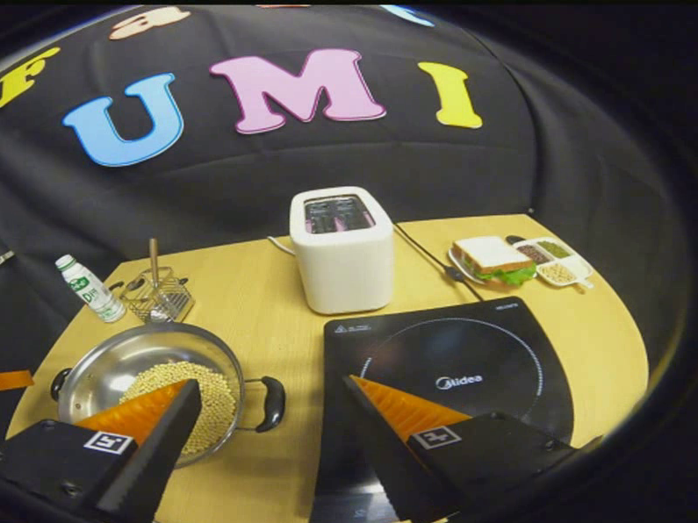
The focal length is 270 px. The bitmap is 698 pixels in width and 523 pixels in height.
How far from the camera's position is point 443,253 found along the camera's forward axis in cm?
51.0

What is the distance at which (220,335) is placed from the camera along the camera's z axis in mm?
345

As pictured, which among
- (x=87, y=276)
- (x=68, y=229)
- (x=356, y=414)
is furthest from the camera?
(x=68, y=229)

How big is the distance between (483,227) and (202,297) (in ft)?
2.273

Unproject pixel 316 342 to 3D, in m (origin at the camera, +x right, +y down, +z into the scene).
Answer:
(-0.040, 0.121, 0.336)

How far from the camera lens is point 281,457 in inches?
7.43

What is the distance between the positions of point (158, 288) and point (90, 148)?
1.650ft

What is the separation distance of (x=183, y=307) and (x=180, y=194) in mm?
342

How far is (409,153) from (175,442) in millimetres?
700

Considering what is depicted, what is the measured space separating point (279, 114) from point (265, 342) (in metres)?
0.514

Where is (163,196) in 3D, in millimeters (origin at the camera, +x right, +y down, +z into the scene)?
(-428, -202, 513)

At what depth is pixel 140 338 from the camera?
25.5cm

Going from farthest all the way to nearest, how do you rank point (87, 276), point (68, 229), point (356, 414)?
point (68, 229), point (87, 276), point (356, 414)

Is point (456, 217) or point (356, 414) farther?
point (456, 217)

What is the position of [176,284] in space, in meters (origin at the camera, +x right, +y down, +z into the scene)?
(-0.281, 0.038, 0.369)

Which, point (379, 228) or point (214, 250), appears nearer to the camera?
point (379, 228)

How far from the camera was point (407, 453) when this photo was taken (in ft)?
0.217

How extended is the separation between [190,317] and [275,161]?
418mm

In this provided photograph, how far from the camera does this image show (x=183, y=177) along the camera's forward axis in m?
0.502

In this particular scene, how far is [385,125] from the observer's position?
0.537 m

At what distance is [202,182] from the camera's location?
526mm

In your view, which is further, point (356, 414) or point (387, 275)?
point (387, 275)

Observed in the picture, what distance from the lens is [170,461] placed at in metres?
0.056
